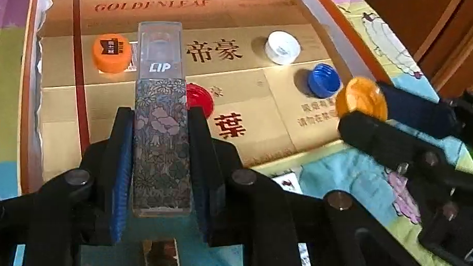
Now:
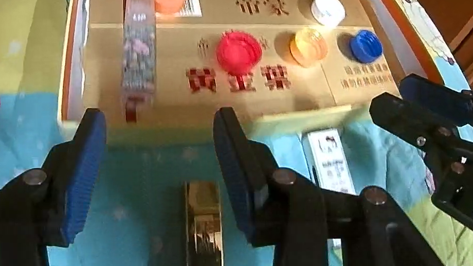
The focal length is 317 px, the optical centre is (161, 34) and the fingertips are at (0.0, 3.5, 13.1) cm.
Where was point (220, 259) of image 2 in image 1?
out of view
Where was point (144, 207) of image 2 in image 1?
[108, 264]
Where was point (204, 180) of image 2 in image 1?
[163, 236]
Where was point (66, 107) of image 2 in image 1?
[26, 176]
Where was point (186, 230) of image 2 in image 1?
out of view
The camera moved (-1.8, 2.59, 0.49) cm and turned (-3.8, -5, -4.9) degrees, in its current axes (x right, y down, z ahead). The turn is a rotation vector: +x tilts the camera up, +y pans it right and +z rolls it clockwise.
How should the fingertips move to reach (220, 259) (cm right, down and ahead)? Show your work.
In image 1: out of view, so can't triangulate
Depth ≈ 12.1 cm
Right of the camera ≈ 2.8 cm
Down from the camera ≈ 10.7 cm
From the fingertips = (right, down, depth) − fingertips = (2.8, 10.7, 12.1) − (0.0, 3.5, 13.1) = (2.8, 7.2, -1.0) cm
Between the fingers? no
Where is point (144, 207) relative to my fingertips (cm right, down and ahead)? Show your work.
In image 1: (108, 264)
Lens distortion: too large to triangulate
Depth ≈ 14.9 cm
Right of the camera ≈ -0.9 cm
Down from the camera ≈ 9.1 cm
From the fingertips = (right, down, depth) − fingertips = (-0.9, 9.1, 14.9) − (0.0, 3.5, 13.1) = (-0.9, 5.6, 1.8) cm
Between the fingers? no
